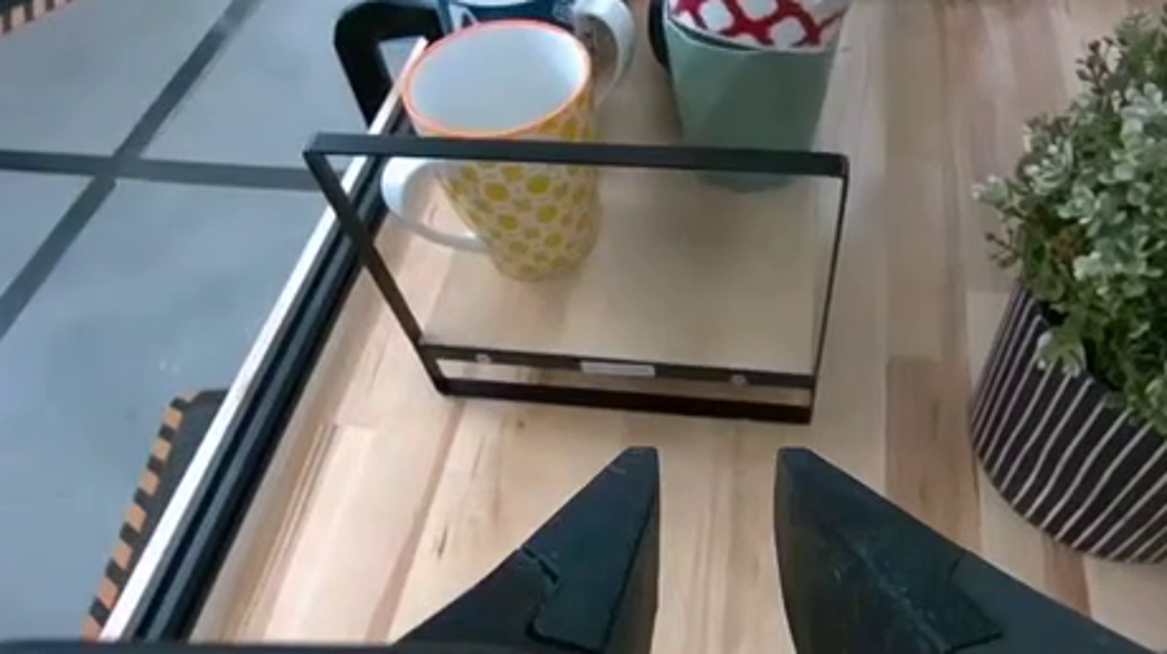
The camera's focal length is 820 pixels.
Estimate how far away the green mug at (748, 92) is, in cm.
37.8
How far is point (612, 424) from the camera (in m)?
0.438
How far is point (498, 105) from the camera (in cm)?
39.2
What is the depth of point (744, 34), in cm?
32.8
